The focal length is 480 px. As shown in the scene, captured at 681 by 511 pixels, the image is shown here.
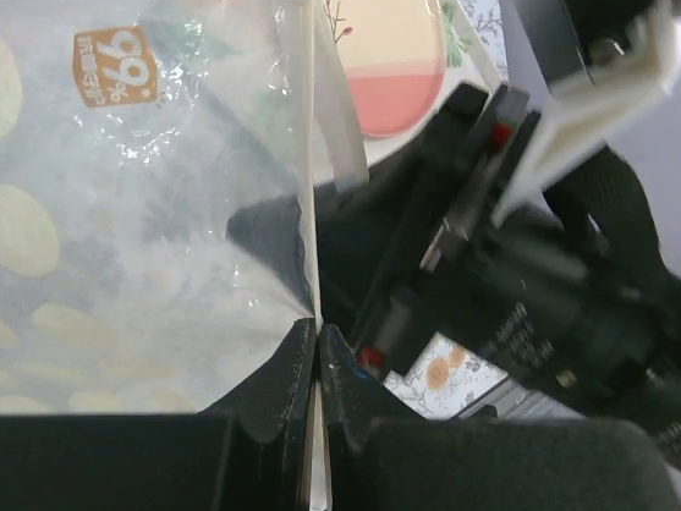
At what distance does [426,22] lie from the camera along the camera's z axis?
1.704ft

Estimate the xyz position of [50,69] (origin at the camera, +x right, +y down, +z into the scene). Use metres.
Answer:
(-0.194, -0.125, 0.315)

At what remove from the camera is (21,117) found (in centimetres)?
30.5

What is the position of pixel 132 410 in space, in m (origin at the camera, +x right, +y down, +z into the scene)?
(-0.156, 0.116, 0.348)

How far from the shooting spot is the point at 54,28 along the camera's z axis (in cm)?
31.6

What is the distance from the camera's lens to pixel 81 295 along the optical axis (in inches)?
12.85

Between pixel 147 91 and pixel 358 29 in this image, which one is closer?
pixel 147 91

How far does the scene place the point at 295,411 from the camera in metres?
0.078

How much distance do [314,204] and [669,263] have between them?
596 mm

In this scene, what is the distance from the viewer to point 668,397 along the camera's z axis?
0.147m

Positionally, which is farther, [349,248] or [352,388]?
[349,248]

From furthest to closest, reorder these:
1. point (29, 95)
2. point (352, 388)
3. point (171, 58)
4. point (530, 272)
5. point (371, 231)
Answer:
point (171, 58)
point (29, 95)
point (371, 231)
point (530, 272)
point (352, 388)

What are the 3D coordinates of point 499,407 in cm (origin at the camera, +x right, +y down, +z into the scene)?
(21.3, 20.4, 64.1)

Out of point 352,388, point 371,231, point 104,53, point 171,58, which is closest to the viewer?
point 352,388

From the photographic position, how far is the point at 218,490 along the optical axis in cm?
3.0

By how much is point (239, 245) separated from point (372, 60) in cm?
32.4

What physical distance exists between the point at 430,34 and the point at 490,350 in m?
0.452

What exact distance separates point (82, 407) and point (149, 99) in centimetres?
23.1

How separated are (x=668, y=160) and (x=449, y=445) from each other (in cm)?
68.1

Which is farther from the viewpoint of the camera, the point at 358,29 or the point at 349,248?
the point at 358,29

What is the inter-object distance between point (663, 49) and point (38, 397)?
14.62 inches

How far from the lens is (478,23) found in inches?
24.08

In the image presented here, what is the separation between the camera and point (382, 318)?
171mm
